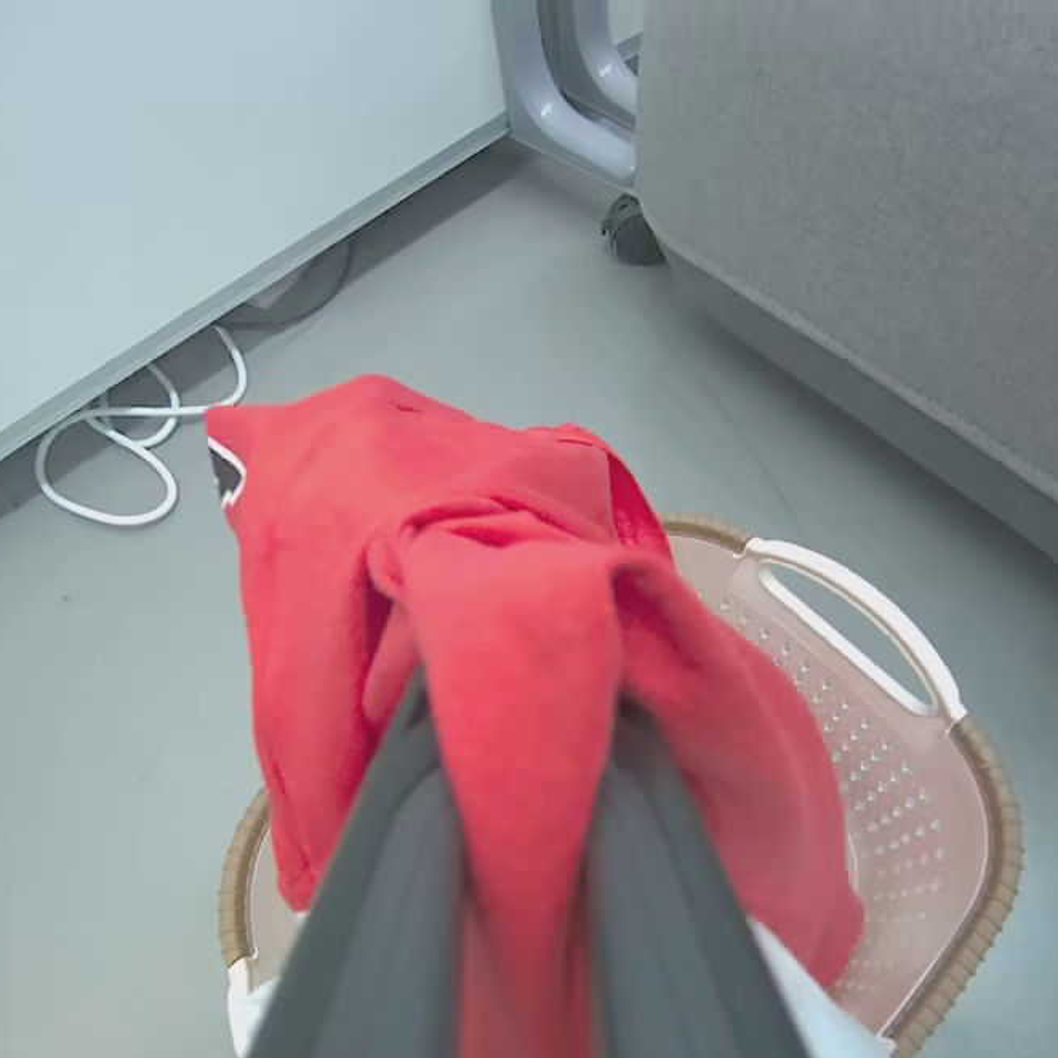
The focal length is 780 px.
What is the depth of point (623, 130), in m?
0.70
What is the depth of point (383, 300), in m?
0.71
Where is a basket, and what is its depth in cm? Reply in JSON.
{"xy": [935, 842], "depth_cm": 32.7}
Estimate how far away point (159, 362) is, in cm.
69.6
